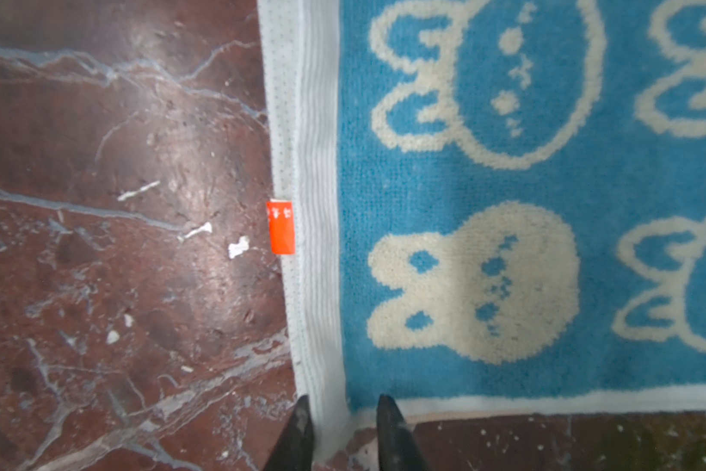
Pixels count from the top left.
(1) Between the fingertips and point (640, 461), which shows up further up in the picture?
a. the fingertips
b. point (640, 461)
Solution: a
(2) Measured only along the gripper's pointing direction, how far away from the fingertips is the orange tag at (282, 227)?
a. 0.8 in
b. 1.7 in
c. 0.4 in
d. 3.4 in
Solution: a
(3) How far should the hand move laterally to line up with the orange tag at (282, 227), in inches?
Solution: left by 0.7 in
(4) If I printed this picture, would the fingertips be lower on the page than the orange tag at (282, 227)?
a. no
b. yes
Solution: b
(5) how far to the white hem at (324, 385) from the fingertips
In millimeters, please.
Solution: 9 mm
